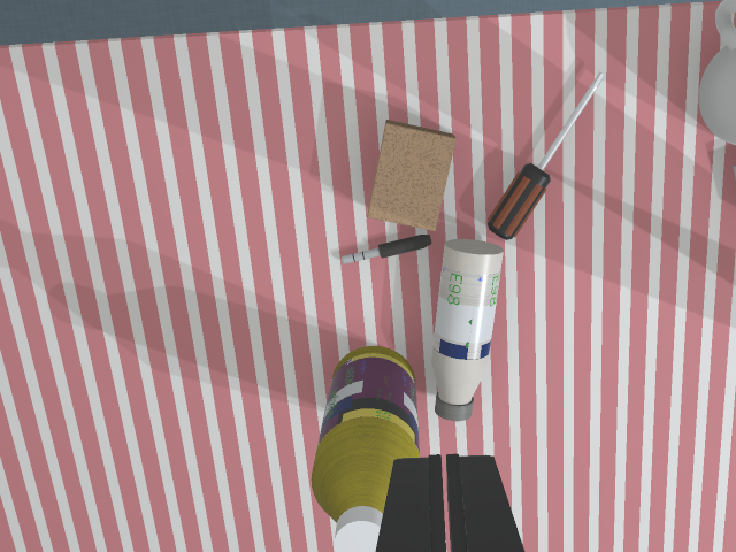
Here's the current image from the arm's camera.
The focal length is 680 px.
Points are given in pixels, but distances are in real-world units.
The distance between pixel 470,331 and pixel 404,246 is 8.1 centimetres.
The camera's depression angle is 73 degrees.
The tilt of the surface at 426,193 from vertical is 90 degrees.
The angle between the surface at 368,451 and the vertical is 29 degrees.
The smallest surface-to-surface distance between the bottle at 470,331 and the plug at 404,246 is 1.2 centimetres.
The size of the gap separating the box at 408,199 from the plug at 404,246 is 1.0 centimetres.
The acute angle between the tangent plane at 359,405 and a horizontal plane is 90 degrees.
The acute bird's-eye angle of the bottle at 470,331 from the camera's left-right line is 86 degrees.
